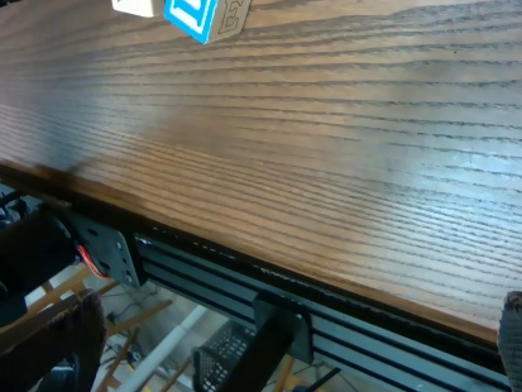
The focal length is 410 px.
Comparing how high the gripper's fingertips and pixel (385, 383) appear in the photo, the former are higher.
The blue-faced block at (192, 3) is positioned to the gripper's left.
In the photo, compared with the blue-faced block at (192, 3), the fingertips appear lower.
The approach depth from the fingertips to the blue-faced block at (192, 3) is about 6 in.
